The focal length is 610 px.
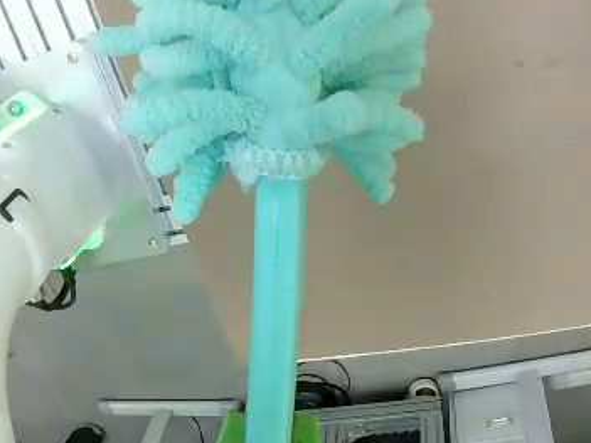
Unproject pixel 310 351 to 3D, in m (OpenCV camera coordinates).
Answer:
(0.014, 0.112, 0.527)

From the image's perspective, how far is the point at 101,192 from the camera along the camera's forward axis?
0.527 meters

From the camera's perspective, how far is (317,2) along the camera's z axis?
10.3 cm

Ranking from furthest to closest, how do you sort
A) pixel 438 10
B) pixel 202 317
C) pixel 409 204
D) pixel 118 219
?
pixel 202 317 → pixel 118 219 → pixel 409 204 → pixel 438 10

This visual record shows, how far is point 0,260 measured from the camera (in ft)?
1.305

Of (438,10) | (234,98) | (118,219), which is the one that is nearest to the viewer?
(234,98)

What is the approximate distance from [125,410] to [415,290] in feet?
5.199

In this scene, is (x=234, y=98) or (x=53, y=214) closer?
(x=234, y=98)

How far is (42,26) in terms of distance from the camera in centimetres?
50.6

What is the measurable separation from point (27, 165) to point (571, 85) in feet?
1.360

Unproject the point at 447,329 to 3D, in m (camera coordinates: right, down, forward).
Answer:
(0.125, 0.086, 0.488)

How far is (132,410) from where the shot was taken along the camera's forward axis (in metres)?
1.817

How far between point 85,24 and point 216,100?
18.03 inches

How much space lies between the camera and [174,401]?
5.867ft

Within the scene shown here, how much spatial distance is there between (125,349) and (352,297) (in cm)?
138.0

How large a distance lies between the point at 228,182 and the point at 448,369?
48.76 inches

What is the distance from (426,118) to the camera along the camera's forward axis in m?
0.403

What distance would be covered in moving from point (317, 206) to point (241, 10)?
348 mm

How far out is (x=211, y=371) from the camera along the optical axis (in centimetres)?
169.7

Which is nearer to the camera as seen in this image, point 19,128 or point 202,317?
point 19,128

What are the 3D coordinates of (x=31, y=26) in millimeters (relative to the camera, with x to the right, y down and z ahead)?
(-235, -183, 507)

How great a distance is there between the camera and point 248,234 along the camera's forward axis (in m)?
0.474

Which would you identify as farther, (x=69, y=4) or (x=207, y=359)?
(x=207, y=359)
